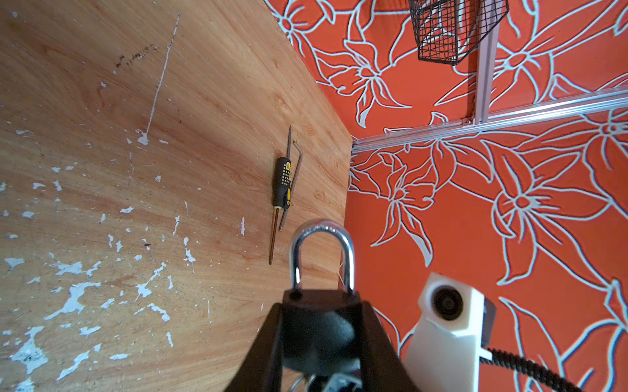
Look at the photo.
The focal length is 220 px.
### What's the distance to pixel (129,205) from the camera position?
0.239 m

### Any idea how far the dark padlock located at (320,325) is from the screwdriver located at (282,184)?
0.354 m

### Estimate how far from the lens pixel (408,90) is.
0.628 m

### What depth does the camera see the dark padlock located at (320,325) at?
0.081 m

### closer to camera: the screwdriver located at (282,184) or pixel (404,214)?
the screwdriver located at (282,184)

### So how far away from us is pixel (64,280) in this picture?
0.197 m

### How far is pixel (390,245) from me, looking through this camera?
0.681 m

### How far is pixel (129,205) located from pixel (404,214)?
0.660 m

